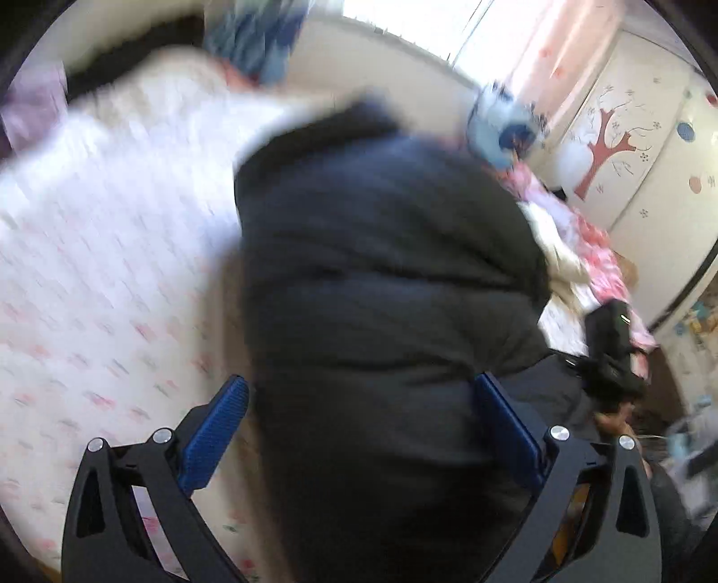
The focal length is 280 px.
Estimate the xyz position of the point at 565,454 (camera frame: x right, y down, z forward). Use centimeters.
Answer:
(5.9, 4.3, 5.2)

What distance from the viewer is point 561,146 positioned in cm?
118.6

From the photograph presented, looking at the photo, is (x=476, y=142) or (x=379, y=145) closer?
(x=379, y=145)

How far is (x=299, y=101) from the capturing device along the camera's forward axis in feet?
2.424

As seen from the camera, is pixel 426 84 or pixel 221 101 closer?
pixel 221 101

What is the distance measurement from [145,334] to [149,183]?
26.0cm

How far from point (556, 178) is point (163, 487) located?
1.980 m

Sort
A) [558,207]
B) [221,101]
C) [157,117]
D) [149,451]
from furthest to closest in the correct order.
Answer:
[558,207]
[221,101]
[157,117]
[149,451]

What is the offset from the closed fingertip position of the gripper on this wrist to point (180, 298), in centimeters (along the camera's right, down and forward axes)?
(-15.8, -3.8, 8.0)

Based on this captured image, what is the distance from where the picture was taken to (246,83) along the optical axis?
64.9 centimetres

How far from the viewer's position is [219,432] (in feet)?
0.266

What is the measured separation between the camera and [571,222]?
31.77 inches

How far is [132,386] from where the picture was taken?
139mm

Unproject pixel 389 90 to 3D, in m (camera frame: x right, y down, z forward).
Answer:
(0.134, -0.903, 0.926)

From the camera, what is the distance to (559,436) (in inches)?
2.37

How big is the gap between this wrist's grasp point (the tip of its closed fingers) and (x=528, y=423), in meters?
0.082

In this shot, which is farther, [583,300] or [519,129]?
[519,129]

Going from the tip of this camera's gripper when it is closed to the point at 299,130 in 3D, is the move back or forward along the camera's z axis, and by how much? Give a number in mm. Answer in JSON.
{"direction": "forward", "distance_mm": 72}

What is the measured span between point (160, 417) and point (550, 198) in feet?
4.216

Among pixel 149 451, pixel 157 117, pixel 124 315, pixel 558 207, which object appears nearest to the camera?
pixel 149 451

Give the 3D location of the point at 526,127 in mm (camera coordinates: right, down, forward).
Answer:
(870, -897, 1019)

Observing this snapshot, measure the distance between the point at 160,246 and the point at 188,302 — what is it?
0.281 ft

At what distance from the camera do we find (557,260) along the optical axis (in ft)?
1.750

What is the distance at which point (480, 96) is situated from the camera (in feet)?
3.133

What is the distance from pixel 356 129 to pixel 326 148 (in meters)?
0.031

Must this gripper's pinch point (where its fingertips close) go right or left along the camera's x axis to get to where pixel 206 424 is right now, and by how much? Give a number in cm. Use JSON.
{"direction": "left", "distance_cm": 4.9}

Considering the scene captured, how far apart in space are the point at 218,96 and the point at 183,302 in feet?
2.290
